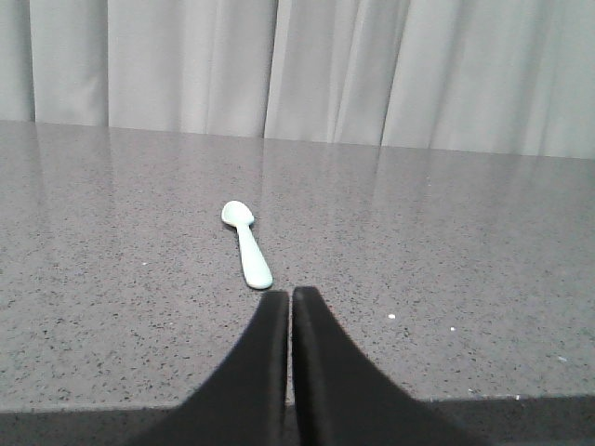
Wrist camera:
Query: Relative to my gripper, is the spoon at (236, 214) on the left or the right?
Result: left
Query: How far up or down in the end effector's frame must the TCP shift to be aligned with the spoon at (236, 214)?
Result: down 11.0 centimeters
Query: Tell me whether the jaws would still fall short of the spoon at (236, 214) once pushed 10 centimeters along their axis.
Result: yep
